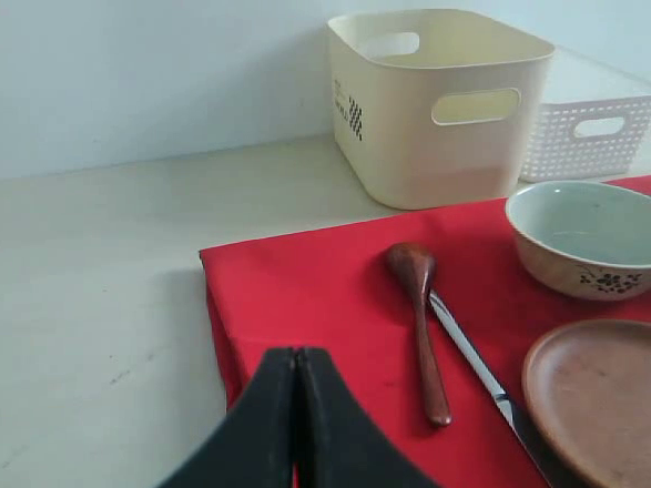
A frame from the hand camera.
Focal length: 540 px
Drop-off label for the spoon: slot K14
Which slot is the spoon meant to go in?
Slot K14

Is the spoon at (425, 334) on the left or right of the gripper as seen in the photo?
right

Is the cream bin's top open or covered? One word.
Open

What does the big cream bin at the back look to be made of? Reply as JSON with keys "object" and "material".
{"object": "cream bin", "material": "plastic"}

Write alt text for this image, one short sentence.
A table with a red cloth holding a spoon, a knife-like utensil, a bowl and a brown plate, with two baskets behind.

